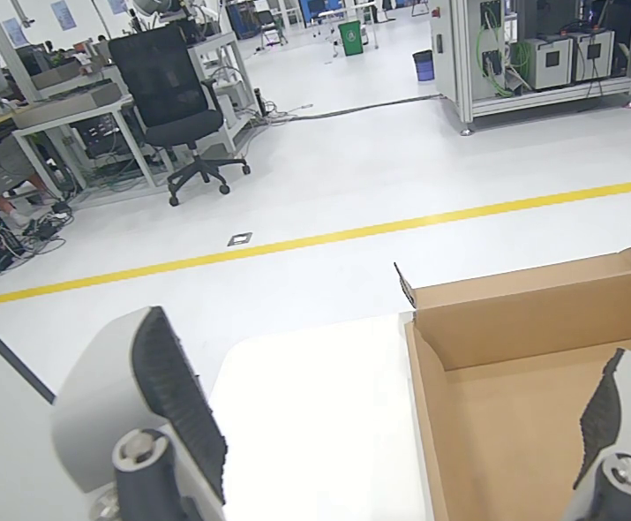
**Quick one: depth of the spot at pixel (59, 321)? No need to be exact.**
2.3 m

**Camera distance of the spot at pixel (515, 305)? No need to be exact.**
0.4 m

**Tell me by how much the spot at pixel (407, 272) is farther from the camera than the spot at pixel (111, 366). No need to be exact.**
1.7 m

